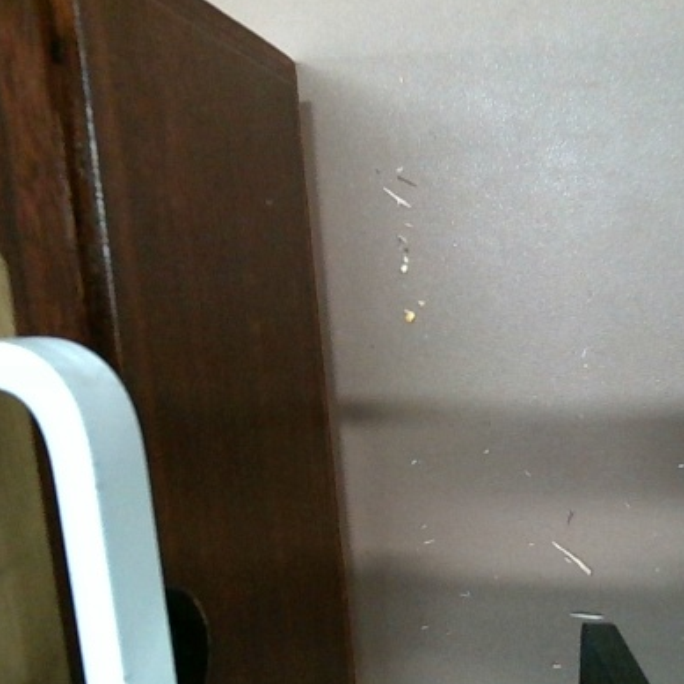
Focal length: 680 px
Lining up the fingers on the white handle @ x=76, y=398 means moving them 4 cm to the left and 7 cm up.
